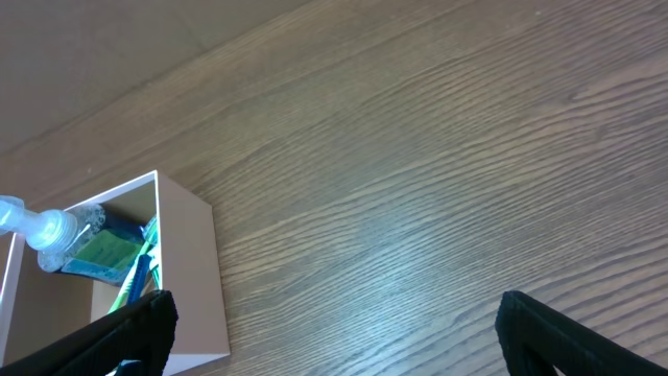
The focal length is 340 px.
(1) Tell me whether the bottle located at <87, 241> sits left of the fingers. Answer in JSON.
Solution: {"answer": true}
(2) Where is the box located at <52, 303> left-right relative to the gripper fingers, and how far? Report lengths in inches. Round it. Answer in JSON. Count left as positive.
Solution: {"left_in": 13}
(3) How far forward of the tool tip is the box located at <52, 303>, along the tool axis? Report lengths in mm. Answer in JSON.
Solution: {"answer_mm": 219}
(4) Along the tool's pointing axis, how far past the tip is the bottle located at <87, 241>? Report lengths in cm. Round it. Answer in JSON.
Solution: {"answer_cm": 22}
